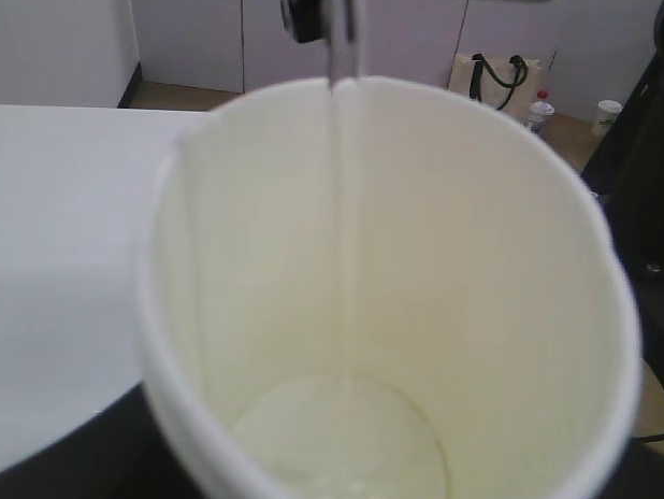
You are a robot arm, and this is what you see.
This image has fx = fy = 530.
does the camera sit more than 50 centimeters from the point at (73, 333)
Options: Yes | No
No
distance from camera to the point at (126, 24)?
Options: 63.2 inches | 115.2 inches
63.2 inches
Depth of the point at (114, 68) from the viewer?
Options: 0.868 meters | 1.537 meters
1.537 meters
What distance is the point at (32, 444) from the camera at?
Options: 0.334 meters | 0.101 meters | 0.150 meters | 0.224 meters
0.224 meters
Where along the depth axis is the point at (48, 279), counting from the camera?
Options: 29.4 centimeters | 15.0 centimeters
29.4 centimeters
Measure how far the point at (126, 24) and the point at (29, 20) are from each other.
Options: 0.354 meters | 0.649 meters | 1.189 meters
0.649 meters
